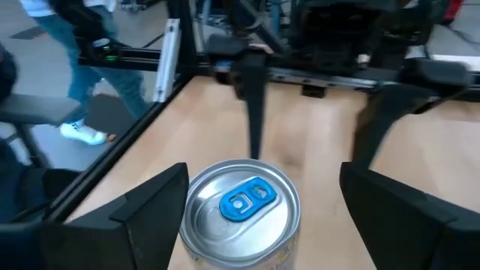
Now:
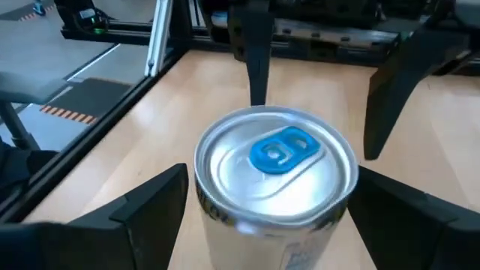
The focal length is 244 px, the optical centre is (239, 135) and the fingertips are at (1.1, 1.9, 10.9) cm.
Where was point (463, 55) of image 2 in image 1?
[434, 99]
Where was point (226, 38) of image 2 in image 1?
[228, 80]
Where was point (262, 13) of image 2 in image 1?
[258, 67]
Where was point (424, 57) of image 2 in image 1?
[395, 105]
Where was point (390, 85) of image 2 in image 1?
[371, 125]
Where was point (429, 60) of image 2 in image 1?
[400, 108]
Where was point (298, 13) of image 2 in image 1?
[290, 64]
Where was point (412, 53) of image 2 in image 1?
[385, 102]
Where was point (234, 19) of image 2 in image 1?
[234, 72]
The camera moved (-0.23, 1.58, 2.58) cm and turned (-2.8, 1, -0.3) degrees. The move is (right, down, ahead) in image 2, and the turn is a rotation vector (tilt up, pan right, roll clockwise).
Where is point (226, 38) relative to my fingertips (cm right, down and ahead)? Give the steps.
Same point in image 1: (228, 80)
Lens distortion: small
Without the rotation = (228, 80) rotated by (2.8, -1, 0.3) degrees = (224, 67)
Disparity in y = 67 - 38 = 29 px
Pixels from centre = 67 - 135 = -68 px
Depth = (focal length * move down - pixels from centre * move ahead) / disparity = (244 * 1.58 - (-68) * 2.58) / 29 = (385.52 - (-175.44)) / 29 = 560.96 / 29 = 19.3 cm
Right of the camera = (x - centre x) * depth / focal length = (226 - 239) * 19.3 / 244 = -1.0 cm
Down from the camera = (y - centre y) * depth / focal length = (38 - 135) * 19.3 / 244 = -7.7 cm
From the fingertips = (right, down, depth) - fingertips = (-1.0, -7.7, 19.3) - (1.1, 1.9, 10.9) = (-2.1, -9.6, 8.4) cm
Between the fingers? no
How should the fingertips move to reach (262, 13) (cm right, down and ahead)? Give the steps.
Same point in image 1: (258, 67)
Lens distortion: small
Without the rotation = (258, 67) rotated by (2.8, -1, 0.3) degrees = (254, 54)
Disparity in y = 54 - 13 = 41 px
Pixels from centre = 54 - 135 = -81 px
Depth = (focal length * move down - pixels from centre * move ahead) / disparity = (244 * 1.58 - (-81) * 2.58) / 41 = (385.52 - (-208.98)) / 41 = 594.5 / 41 = 14.5 cm
Right of the camera = (x - centre x) * depth / focal length = (262 - 239) * 14.5 / 244 = 1.4 cm
Down from the camera = (y - centre y) * depth / focal length = (13 - 135) * 14.5 / 244 = -7.2 cm
From the fingertips = (right, down, depth) - fingertips = (1.4, -7.2, 14.5) - (1.1, 1.9, 10.9) = (0.3, -9.1, 3.6) cm
Between the fingers? no
